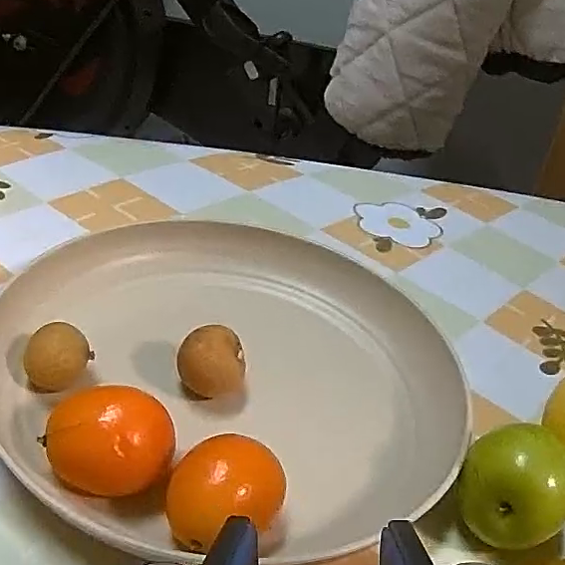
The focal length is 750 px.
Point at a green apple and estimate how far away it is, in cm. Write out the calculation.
Location: (517, 479)
Opposite edges: (517, 423), (517, 549)
Span in the image = 549 - 423 = 126 px
Actual span: about 4.6 cm
Distance = focal length * actual span / span in the image = 750 * 4.6 / 126 = 27.4 cm
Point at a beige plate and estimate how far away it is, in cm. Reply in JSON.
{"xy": [357, 394], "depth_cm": 31.8}
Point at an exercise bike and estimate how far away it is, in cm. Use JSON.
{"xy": [58, 3], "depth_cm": 110.5}
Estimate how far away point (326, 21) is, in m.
1.294
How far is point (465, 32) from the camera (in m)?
0.771
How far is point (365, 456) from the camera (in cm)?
29.2
